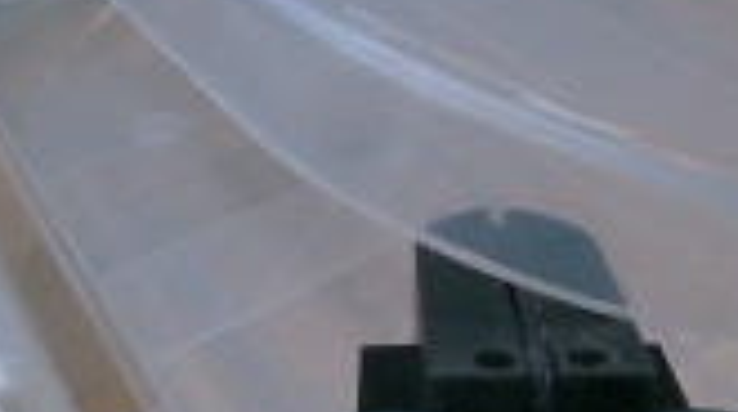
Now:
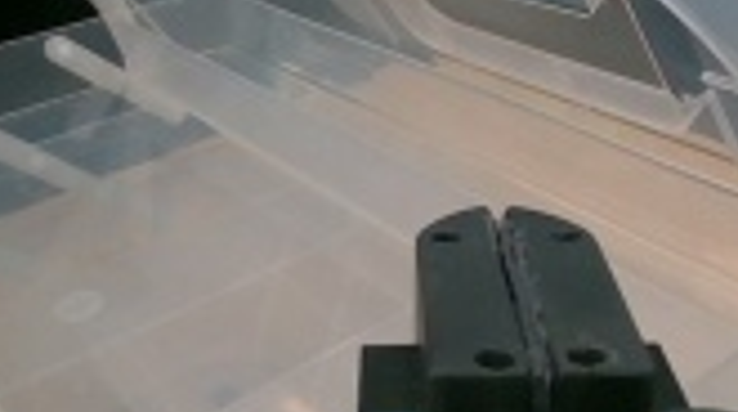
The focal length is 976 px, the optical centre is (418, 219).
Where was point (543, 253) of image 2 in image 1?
on the gripper
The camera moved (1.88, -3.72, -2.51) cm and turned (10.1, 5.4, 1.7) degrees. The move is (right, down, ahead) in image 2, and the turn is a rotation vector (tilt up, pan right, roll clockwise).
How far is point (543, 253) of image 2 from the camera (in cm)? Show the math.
Match in image 1: it moves with the camera, so can't triangulate
Depth ≈ 9.9 cm
